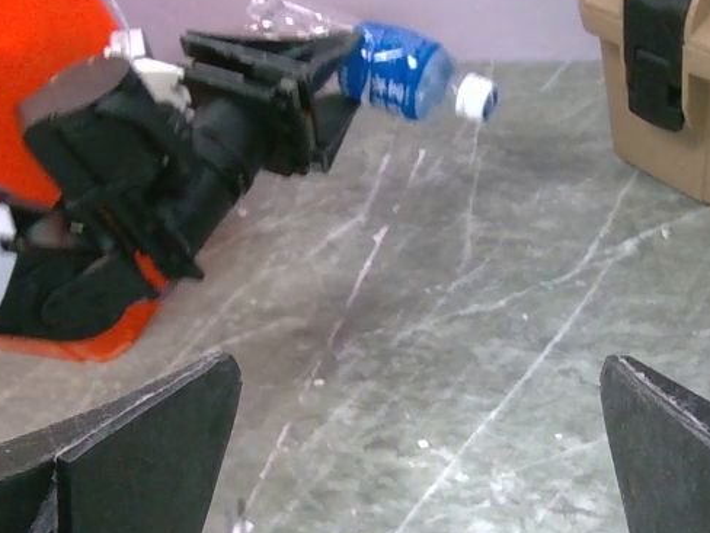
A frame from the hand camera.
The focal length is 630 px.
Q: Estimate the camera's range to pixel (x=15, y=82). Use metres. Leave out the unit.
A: 0.515
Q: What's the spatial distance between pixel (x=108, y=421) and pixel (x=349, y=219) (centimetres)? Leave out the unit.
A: 55.4
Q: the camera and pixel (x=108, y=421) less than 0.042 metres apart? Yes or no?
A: no
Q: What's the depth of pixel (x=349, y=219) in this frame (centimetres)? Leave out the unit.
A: 65.3
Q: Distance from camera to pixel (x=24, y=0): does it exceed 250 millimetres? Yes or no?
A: yes
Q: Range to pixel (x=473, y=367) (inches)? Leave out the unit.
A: 19.1
